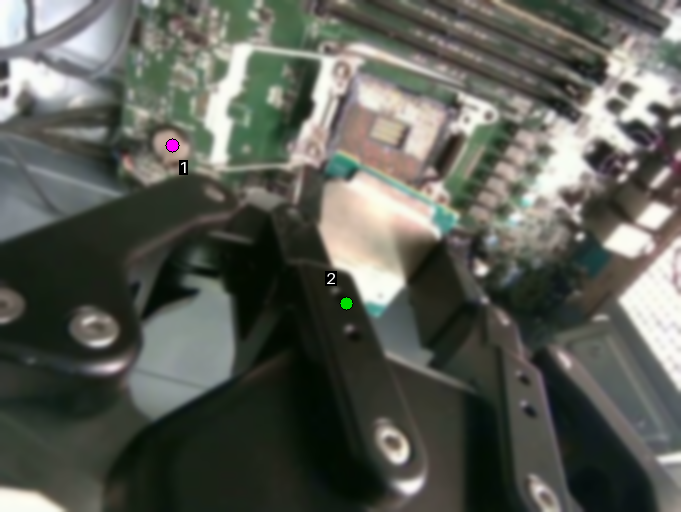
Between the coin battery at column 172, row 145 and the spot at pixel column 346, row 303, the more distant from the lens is the coin battery at column 172, row 145.
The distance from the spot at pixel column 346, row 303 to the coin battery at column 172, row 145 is 207 mm.
